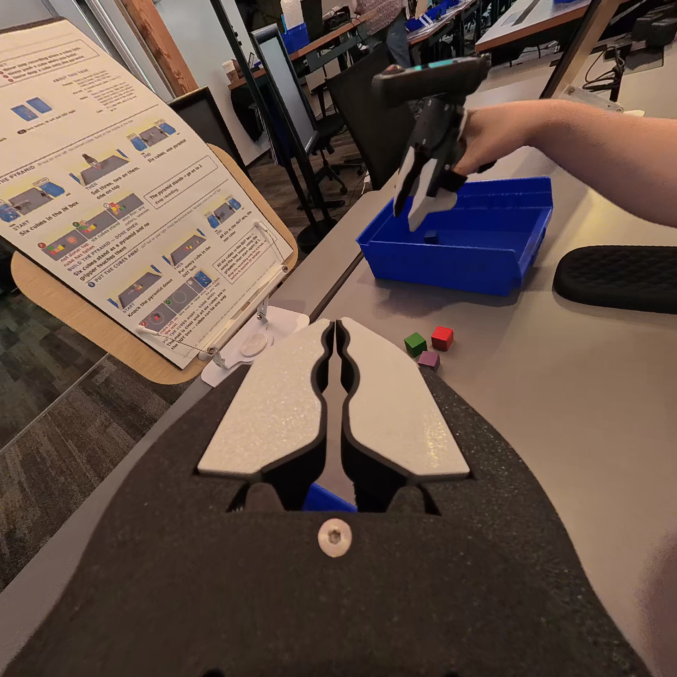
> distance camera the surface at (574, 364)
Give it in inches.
14.7
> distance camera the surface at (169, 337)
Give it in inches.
15.4
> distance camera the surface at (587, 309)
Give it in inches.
16.5
